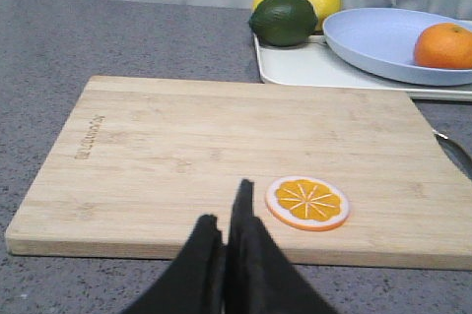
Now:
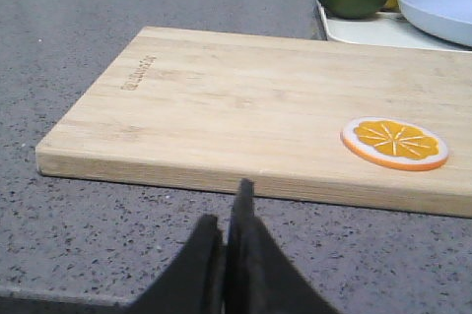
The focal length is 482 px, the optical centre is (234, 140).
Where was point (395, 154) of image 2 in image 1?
[306, 216]
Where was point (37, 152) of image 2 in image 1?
[7, 237]
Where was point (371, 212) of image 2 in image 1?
hidden
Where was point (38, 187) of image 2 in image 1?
[11, 268]
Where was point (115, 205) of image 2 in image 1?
[78, 280]
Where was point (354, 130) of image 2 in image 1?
[275, 192]
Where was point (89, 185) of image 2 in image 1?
[53, 262]
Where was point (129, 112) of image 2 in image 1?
[84, 186]
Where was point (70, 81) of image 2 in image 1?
[27, 143]
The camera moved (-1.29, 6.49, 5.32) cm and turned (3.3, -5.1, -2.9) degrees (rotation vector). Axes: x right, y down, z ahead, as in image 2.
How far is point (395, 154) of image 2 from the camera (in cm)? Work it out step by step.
Same point in image 1: (306, 216)
Lens distortion: small
Without the rotation = (306, 216) rotated by (-3.3, 5.1, 2.9) degrees = (347, 251)
Parallax in y = 251 - 154 = 97 px
Pixels from centre = 251 - 140 = 111 px
Depth = (focal length * move down - pixels from centre * move ahead) / parallax = (482 * 6.49 - 111 * 5.32) / 97 = (3128.18 - 590.52) / 97 = 2537.66 / 97 = 26.2 cm
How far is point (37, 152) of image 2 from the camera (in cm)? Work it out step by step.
Same point in image 1: (7, 237)
Lens distortion: small
Without the rotation = (7, 237) rotated by (-3.3, 5.1, 2.9) degrees = (50, 252)
Parallax in y = 252 - 152 = 100 px
Pixels from centre = 252 - 140 = 112 px
Depth = (focal length * move down - pixels from centre * move ahead) / parallax = (482 * 6.49 - 112 * 5.32) / 100 = (3128.18 - 595.84) / 100 = 2532.34 / 100 = 25.3 cm
